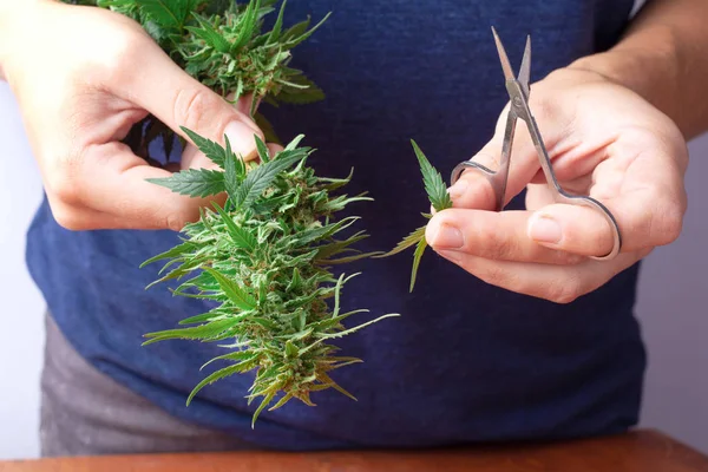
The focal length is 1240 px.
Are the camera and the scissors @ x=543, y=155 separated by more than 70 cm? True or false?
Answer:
False.
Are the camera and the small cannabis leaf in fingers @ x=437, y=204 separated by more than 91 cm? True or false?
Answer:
False.
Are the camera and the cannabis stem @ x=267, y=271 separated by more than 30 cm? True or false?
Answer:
True.
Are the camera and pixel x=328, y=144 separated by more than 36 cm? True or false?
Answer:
True.
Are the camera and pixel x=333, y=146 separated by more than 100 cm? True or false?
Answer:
False.
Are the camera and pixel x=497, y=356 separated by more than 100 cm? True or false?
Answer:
False.
